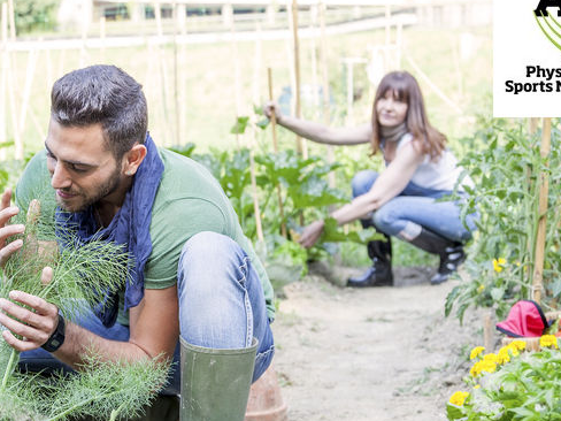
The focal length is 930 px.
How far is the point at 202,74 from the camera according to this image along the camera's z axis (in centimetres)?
1858

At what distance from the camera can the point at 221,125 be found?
616 inches

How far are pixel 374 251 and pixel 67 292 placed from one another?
4.06 m

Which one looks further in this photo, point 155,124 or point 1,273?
point 155,124

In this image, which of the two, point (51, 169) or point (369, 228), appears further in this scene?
point (369, 228)

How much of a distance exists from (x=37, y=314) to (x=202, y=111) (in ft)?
49.4

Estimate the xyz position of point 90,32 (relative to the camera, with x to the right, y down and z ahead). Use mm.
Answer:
(-4700, -4394, 22889)

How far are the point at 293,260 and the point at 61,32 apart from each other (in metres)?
19.6

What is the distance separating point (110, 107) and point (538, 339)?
4.59ft

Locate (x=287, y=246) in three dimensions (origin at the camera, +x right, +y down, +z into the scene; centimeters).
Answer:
(4, 21, 547)

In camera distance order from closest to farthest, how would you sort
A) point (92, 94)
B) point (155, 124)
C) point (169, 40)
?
point (92, 94), point (155, 124), point (169, 40)

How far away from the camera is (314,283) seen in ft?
19.1

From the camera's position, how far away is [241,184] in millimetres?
5653

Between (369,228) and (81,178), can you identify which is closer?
(81,178)

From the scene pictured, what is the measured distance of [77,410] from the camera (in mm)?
2140

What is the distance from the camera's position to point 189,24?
23.0 metres

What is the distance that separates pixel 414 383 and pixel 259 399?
0.83 meters

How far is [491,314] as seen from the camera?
360cm

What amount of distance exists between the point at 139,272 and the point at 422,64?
1699 cm

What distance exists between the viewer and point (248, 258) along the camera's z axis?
240 centimetres

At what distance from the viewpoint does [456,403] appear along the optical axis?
2391mm

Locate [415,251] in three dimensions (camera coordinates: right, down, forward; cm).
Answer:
(97, 29, 678)

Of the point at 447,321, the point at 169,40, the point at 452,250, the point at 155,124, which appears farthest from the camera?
the point at 169,40
